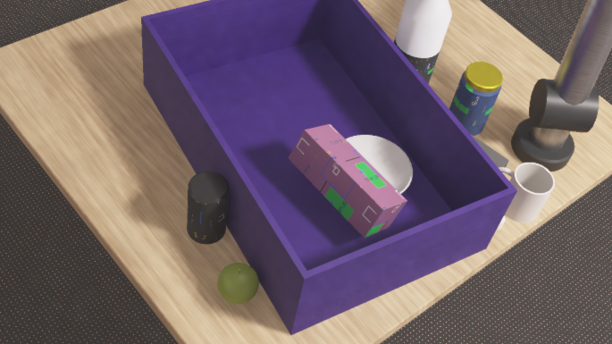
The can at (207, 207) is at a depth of 1.3 m.
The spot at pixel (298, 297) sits 1.2 m from the camera.
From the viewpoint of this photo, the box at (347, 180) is 1.4 m away.
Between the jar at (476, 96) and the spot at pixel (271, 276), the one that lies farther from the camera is the jar at (476, 96).
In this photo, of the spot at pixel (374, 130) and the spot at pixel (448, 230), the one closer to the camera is the spot at pixel (448, 230).
